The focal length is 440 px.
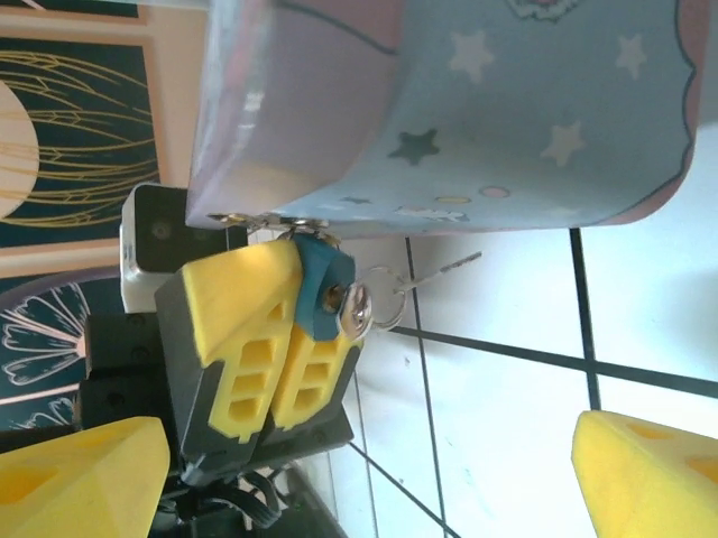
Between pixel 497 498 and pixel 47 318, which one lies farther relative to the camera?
pixel 47 318

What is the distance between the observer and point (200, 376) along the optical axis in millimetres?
121

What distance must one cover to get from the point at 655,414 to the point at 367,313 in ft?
0.264

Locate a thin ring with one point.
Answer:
(389,299)

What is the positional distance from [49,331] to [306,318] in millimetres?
706

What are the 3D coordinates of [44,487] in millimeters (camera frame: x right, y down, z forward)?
(-46, 31, 64)

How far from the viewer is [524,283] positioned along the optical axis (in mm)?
152

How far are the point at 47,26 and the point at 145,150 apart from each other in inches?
8.66

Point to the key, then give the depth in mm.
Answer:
(356, 309), 106 mm

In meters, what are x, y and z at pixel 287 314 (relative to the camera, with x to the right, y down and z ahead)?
(-0.020, 0.011, 0.124)

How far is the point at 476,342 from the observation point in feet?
0.595

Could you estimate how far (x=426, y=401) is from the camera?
0.225 m

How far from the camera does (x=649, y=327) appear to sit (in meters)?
0.113

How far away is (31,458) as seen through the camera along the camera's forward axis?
0.237 ft

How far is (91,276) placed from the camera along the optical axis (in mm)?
680

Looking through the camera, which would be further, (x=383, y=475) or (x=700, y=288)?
(x=383, y=475)

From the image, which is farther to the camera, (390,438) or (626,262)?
(390,438)

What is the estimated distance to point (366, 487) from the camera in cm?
32.5

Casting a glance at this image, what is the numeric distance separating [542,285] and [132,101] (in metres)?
0.757

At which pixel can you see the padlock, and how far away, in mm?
(319, 281), 116 mm
